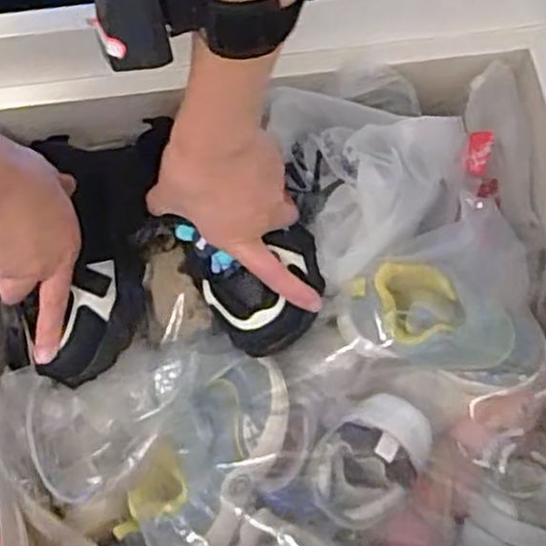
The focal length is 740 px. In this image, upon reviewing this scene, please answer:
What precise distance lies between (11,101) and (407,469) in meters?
0.38

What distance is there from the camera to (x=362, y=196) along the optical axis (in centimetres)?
49.8

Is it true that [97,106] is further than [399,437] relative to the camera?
Yes

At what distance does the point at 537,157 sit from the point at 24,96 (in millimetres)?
386

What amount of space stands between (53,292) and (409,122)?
0.26 meters

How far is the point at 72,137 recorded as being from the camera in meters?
0.57

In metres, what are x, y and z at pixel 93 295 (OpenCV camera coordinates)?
(-0.122, 0.013, 0.513)

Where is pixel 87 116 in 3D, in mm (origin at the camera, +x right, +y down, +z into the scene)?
(-143, -122, 564)

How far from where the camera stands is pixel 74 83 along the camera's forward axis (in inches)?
21.21

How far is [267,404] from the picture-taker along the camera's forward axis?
51.7cm

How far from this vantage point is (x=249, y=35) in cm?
32.8

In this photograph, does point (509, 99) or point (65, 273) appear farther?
point (509, 99)

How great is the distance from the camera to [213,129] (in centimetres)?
40.8

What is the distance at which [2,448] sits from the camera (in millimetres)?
495

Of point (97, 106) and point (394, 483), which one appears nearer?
point (394, 483)

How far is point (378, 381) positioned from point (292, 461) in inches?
3.48

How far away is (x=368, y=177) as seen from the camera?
1.622 feet

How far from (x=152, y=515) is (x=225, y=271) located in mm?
159

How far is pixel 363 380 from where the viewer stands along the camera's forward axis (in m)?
0.57

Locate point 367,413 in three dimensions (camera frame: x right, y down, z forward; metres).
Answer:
(0.061, 0.087, 0.490)

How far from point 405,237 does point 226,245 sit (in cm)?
12.8
